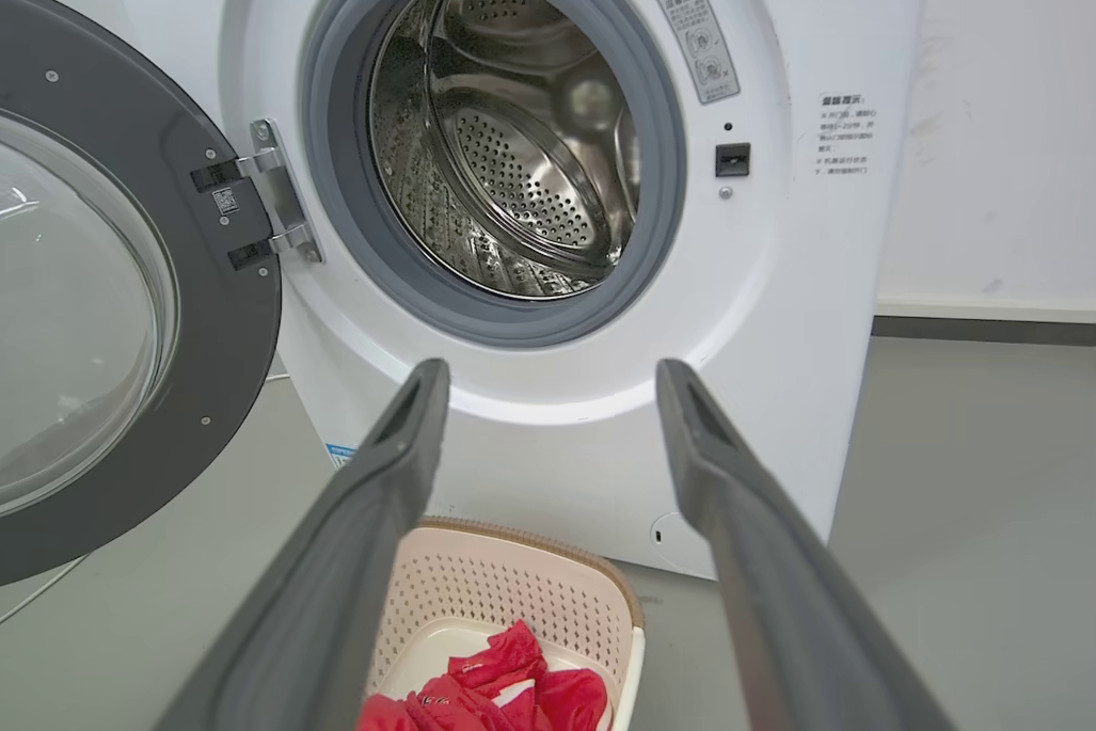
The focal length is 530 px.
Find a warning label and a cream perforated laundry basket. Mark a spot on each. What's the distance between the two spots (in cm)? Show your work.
Warning label: pixel (847, 118), depth ≈ 31.0 cm
Cream perforated laundry basket: pixel (482, 575), depth ≈ 57.7 cm
Gap in the image plane ≈ 46.0 cm
Depth gap = 57.7 - 31.0 = 26.7 cm
Total distance = sqrt(gap in the image plane^2 + depth gap^2) = sqrt(46.0^2 + 26.7^2) = 53.2 cm
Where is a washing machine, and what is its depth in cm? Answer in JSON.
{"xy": [525, 172], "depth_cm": 82.6}
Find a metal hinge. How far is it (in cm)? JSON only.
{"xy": [264, 167], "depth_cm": 48.8}
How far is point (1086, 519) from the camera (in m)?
0.598
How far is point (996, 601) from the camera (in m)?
0.543
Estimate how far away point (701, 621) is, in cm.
58.4
